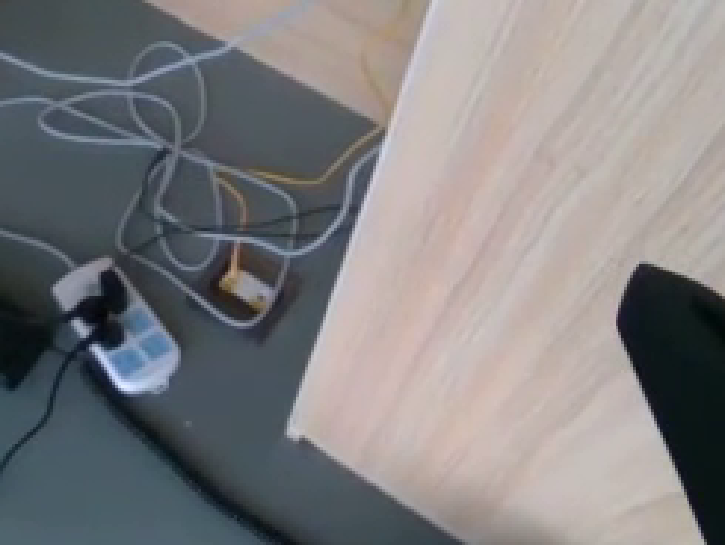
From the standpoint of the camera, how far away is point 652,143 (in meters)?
0.569

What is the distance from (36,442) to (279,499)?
0.874 ft

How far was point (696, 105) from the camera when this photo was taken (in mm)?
541

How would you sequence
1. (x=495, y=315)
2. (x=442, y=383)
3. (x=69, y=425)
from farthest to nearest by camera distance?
(x=69, y=425), (x=442, y=383), (x=495, y=315)

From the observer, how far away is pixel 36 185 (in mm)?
1129

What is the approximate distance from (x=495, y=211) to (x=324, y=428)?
394 mm

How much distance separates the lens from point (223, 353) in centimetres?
109.3

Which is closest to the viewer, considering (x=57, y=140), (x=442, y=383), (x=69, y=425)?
(x=442, y=383)

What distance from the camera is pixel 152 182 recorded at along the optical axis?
1.163 metres

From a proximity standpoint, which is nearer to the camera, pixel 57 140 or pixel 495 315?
pixel 495 315

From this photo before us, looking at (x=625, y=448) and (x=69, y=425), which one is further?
(x=69, y=425)

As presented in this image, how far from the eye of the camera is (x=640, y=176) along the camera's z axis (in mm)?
588

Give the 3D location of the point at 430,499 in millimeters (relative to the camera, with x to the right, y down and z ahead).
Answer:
(63, 223, 986)

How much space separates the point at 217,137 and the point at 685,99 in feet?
2.467

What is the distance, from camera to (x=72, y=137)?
1.167 m

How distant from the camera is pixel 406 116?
0.628 meters

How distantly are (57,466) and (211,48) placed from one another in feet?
1.888

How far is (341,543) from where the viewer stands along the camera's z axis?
102.9cm

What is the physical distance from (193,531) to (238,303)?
26.4 cm

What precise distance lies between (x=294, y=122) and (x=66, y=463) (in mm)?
508

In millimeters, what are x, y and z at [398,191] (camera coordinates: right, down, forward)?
(20, -55, 685)

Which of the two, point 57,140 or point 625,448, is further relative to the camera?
point 57,140

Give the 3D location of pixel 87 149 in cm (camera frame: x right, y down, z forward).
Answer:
(-33.5, -15.0, 116.4)
